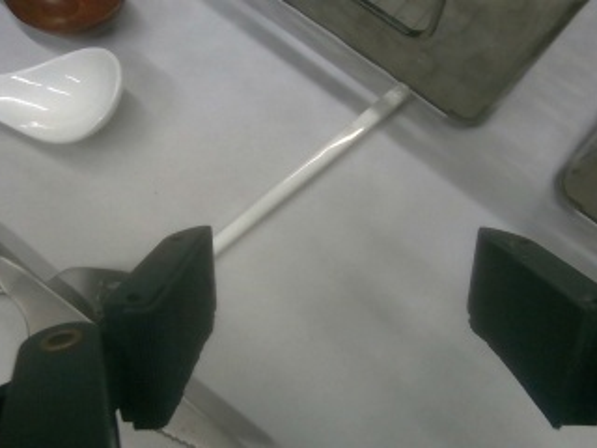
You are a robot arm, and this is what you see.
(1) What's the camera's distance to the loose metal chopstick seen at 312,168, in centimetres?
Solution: ~17.0 centimetres
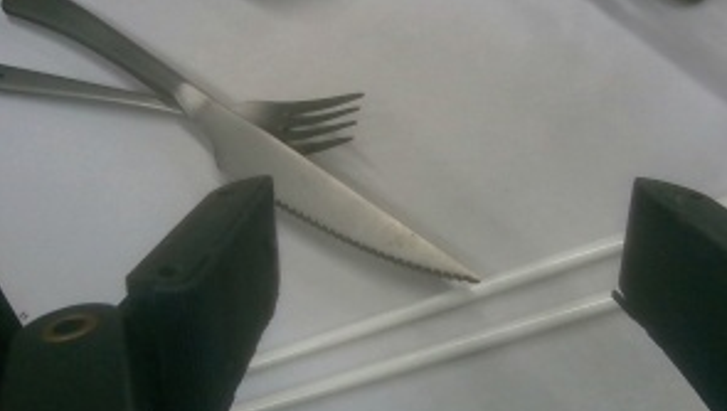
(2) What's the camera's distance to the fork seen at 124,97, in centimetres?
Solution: ~21.2 centimetres
